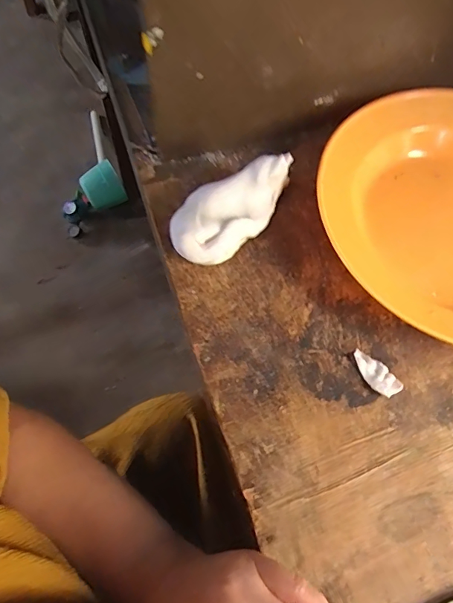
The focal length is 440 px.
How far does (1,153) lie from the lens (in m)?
1.30

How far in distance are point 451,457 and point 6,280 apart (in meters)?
1.10

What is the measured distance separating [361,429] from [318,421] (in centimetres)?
2.7

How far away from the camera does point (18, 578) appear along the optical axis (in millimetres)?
239

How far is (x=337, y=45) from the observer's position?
31.7 cm

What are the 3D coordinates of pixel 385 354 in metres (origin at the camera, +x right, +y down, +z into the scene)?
(0.109, 0.036, 0.307)

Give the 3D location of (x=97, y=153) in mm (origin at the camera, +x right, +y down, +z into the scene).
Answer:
(-420, -484, 1423)

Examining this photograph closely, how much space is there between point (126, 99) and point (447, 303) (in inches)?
12.73

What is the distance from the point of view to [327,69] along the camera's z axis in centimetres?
33.4

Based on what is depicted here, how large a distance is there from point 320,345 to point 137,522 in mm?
170

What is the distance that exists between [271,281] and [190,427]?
0.978 ft

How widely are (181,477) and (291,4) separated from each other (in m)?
0.48

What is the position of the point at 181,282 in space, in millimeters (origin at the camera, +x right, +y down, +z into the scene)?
(-33, -14, 320)

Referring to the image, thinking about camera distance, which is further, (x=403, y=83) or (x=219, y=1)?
(x=403, y=83)

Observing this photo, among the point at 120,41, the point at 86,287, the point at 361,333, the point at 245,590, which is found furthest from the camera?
the point at 86,287

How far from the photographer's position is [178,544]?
28.6cm

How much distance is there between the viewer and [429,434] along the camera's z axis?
28.7 cm

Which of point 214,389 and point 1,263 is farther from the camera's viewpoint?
point 1,263

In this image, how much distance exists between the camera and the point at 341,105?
37.0 centimetres

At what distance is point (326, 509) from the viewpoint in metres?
0.26

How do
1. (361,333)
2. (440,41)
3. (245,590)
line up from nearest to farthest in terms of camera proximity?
(245,590)
(361,333)
(440,41)

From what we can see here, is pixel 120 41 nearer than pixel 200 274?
No

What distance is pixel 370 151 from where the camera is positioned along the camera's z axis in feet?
1.14
